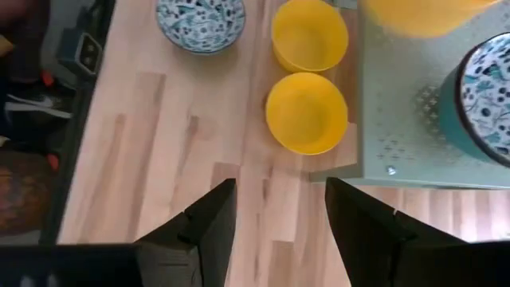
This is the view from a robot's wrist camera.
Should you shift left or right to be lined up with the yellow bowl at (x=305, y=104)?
right
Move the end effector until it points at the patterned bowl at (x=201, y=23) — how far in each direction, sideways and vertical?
left 103 mm, up 90 mm
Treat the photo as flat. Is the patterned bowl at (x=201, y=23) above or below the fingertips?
above
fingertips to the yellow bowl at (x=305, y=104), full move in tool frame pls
right 59 mm, down 30 mm, forward 310 mm
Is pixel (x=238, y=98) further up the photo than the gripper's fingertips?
yes
